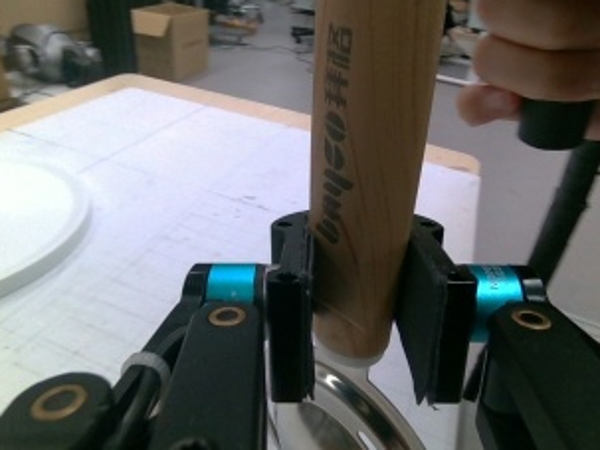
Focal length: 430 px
Operator: quick check: the spot at column 6, row 234 or the spot at column 218, row 415 closer to cam?
1. the spot at column 6, row 234
2. the spot at column 218, row 415
Robot: 2
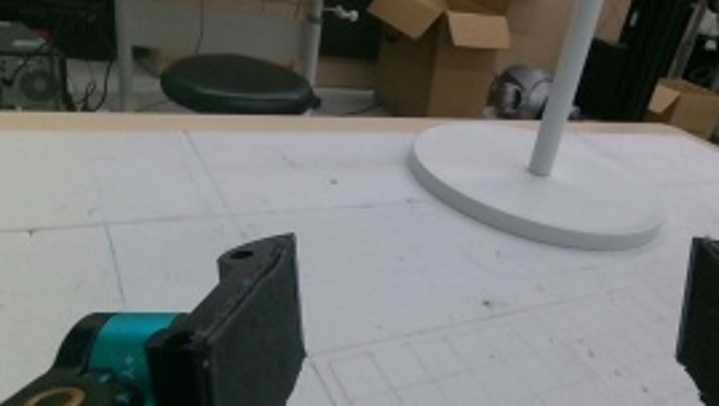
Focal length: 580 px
Operator: quick check: the spot at column 682, row 172 or the spot at column 701, row 126 closer to cam?
1. the spot at column 682, row 172
2. the spot at column 701, row 126
Robot: 1
